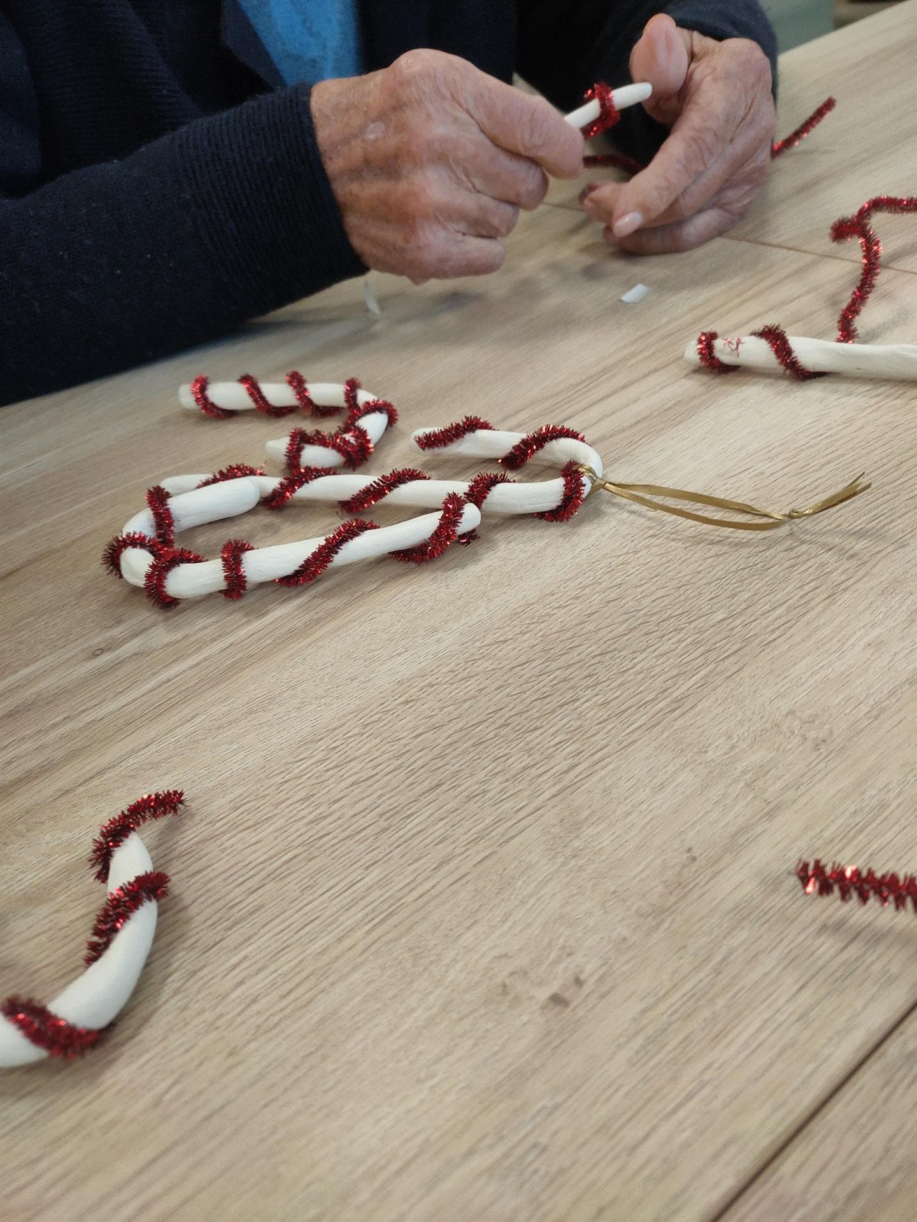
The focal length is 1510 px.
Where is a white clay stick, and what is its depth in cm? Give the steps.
Location: (618, 99)
Edge pixels: (567, 121), (652, 86)
Size in pixels = sqrt((652 - 567)^2 + (121 - 86)^2) = 92 px
Real size: about 4.1 cm
Distance = focal length * real size / size in pixels = 1510 * 4.1 / 92 = 67.3 cm
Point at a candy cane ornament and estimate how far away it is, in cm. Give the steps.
Location: (249, 488)
Edge pixels: (107, 550), (474, 506)
Size in pixels = sqrt((474 - 107)^2 + (550 - 506)^2) = 370 px
Real size: about 13.3 cm
Distance = focal length * real size / size in pixels = 1510 * 13.3 / 370 = 54.3 cm
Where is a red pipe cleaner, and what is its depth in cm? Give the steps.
Location: (775, 146)
Edge pixels: (584, 163), (837, 104)
Size in pixels = sqrt((837 - 584)^2 + (163 - 104)^2) = 260 px
Real size: about 13.1 cm
Distance = focal length * real size / size in pixels = 1510 * 13.1 / 260 = 76.1 cm
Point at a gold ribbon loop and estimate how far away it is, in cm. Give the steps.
Location: (720, 504)
Edge pixels: (591, 491), (865, 491)
Size in pixels = 865 - 591 = 274 px
Real size: about 9.5 cm
Distance = focal length * real size / size in pixels = 1510 * 9.5 / 274 = 52.4 cm
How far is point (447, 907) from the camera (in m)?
0.430
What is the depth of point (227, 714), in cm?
49.2
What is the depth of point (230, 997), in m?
0.421
